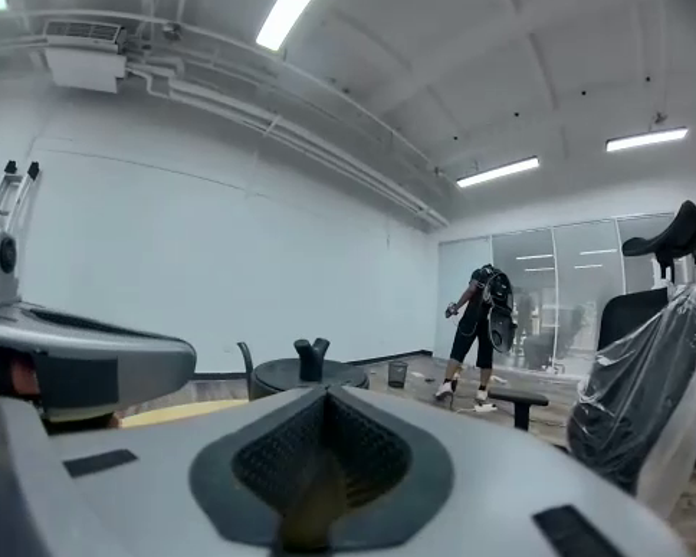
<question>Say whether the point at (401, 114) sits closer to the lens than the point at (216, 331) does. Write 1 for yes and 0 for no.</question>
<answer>0</answer>
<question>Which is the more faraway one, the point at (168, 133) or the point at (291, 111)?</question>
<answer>point at (291, 111)</answer>
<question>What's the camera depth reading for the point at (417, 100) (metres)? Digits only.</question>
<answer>2.72</answer>
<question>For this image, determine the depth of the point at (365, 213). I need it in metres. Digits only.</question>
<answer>3.72</answer>
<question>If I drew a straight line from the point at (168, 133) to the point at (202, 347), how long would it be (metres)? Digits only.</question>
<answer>2.64</answer>
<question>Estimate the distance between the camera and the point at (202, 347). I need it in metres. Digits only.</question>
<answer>2.08</answer>
